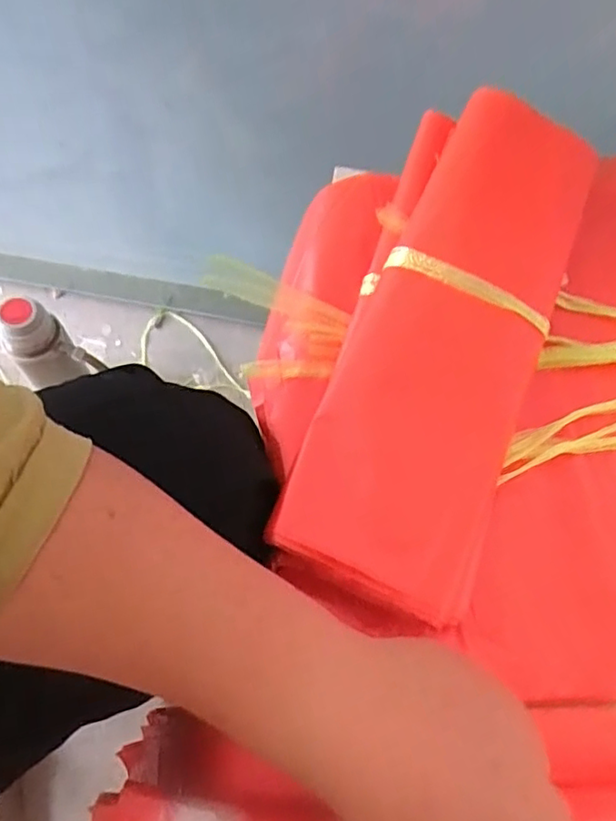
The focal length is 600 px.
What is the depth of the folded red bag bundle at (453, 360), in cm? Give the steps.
Opposite edges: (525, 103), (364, 587)
Physical size ~ 33.5 cm
Size in the image = sqrt((525 - 364)**2 + (587 - 103)**2) = 510 px
Distance = focal length * physical size / size in the image = 600 * 33.5 / 510 = 39.4 cm
